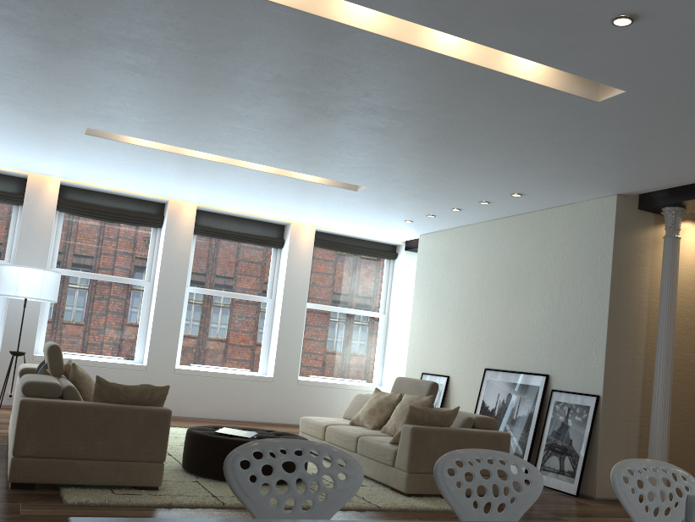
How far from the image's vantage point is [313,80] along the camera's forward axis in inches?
210

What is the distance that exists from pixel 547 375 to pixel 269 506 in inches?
251

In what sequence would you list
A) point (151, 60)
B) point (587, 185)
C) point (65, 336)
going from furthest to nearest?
1. point (65, 336)
2. point (587, 185)
3. point (151, 60)

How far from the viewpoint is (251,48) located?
4.90 meters

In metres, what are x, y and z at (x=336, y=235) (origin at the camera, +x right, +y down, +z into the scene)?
(-0.17, -0.41, 11.99)

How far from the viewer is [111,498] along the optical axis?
4865 millimetres

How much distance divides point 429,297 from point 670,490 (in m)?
7.87

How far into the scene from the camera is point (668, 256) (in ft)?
24.0

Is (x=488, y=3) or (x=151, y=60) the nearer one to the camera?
(x=488, y=3)

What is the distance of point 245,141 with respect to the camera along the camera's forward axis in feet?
23.4

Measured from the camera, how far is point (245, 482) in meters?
2.09

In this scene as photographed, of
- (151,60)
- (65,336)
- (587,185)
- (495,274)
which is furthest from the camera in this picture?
(65,336)

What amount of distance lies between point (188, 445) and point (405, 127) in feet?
10.3

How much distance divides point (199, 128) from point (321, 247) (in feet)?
17.1

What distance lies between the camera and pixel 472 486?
7.90 feet

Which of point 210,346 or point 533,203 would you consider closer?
point 533,203

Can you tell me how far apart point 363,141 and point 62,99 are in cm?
260

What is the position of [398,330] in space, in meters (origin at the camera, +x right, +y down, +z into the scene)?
(0.81, 1.11, 12.00)

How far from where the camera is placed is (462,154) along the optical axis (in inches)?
265

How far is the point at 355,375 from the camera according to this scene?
12.0 metres

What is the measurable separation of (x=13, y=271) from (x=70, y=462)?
4326 millimetres

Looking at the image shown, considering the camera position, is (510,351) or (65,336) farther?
(65,336)

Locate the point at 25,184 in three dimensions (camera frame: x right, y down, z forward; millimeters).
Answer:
(-4324, -1028, 10190)
